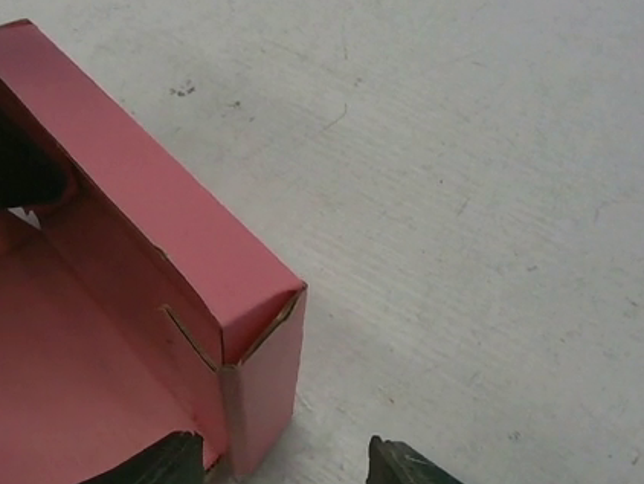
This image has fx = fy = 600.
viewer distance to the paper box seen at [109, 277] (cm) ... 20.9
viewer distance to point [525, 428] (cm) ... 19.8
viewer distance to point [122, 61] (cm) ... 28.2
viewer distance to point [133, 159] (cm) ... 14.7
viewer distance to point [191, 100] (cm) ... 26.9
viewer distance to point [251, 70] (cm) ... 27.8
